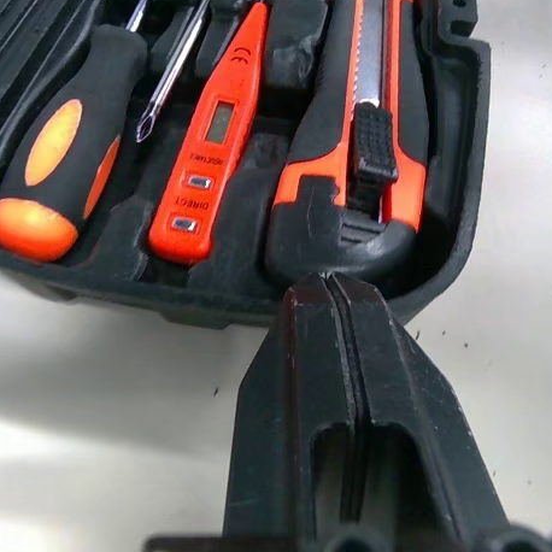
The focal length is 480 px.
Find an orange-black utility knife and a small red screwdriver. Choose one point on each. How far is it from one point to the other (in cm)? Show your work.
Orange-black utility knife: pixel (409, 178), depth: about 12.2 cm
Small red screwdriver: pixel (209, 141), depth: about 13.3 cm
Difference in the image plane: about 5.4 cm
Depth difference = 13.3 - 12.2 = 1.1 cm
Distance = sqrt(difference in the image plane^2 + depth difference^2) = sqrt(5.4^2 + 1.1^2) = 5.5 cm
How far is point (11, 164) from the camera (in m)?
0.120
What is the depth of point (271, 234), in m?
0.114
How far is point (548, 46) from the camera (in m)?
0.183
